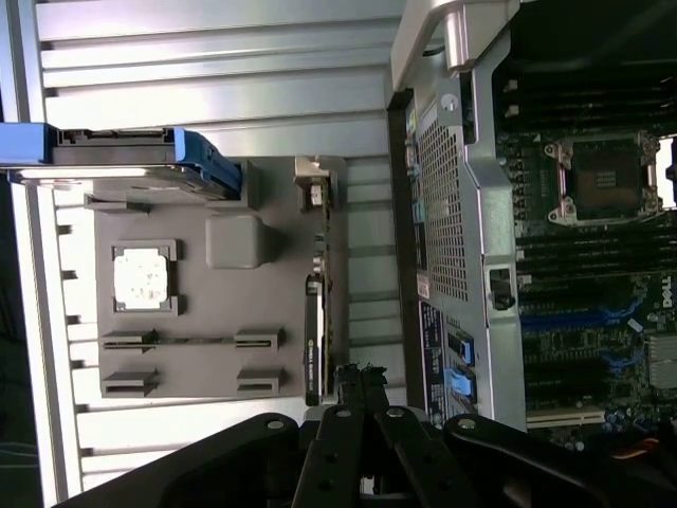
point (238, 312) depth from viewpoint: 36.1 cm
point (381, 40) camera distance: 36.0 cm
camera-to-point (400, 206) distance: 34.8 cm
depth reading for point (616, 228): 34.9 cm
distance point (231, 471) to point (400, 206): 28.5 cm
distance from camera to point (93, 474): 37.4 cm
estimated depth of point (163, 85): 36.2 cm
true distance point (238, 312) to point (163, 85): 21.0 cm
